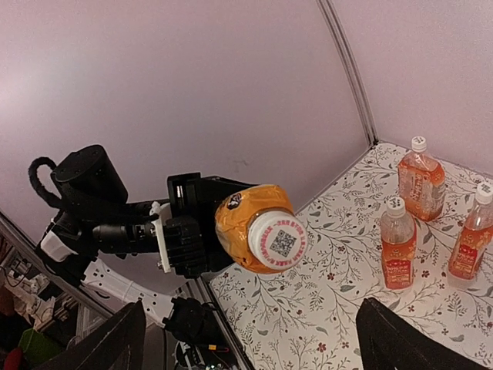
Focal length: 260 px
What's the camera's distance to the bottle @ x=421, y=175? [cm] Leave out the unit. 45.5
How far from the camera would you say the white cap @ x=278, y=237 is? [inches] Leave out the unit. 5.1
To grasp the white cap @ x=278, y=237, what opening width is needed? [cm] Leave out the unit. 3.2
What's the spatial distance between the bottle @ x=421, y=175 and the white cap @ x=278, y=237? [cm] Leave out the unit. 47.2
